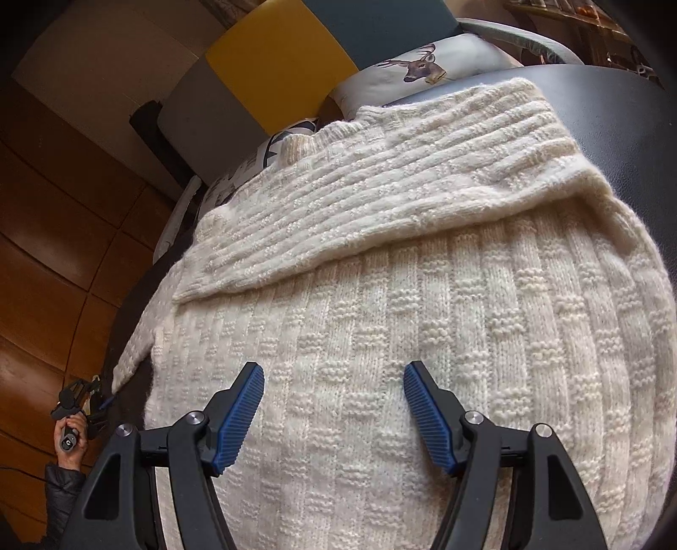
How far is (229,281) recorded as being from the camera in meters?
0.215

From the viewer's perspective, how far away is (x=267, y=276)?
190 mm

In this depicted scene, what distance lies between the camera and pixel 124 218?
41.13 inches

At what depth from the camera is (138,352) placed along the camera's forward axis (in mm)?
349

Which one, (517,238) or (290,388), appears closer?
(517,238)

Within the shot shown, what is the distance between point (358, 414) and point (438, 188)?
0.137 metres

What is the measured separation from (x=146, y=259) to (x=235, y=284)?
4.381 ft

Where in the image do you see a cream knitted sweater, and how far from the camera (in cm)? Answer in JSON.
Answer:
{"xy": [423, 304], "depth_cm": 12.6}

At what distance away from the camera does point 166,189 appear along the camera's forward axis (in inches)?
49.52

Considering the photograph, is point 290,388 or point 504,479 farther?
point 290,388

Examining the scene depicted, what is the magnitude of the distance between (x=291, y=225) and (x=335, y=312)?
9.2 centimetres

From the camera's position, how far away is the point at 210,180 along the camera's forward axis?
940 millimetres

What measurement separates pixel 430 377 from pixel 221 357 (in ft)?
0.528

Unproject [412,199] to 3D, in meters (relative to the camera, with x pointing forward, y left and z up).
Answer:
(0.148, -0.049, 0.059)

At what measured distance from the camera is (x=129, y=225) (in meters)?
1.070

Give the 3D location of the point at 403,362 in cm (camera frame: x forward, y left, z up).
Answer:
(11.8, -3.3, -3.2)

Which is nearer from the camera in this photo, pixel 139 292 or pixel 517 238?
pixel 517 238

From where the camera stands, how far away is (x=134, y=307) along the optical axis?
58.9cm
